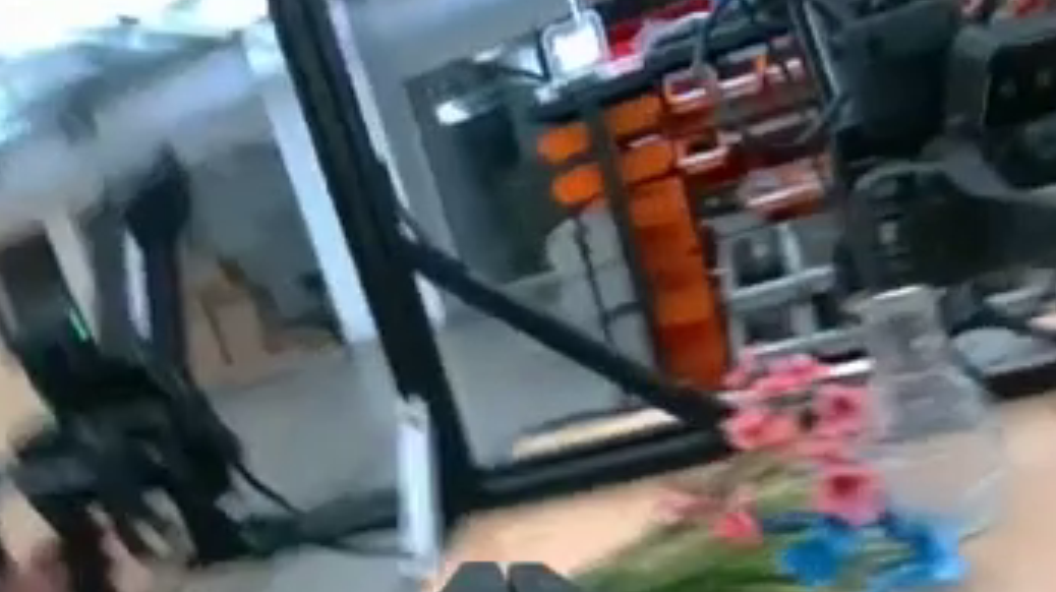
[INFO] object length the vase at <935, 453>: 13.4 centimeters
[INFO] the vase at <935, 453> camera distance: 51.1 centimeters
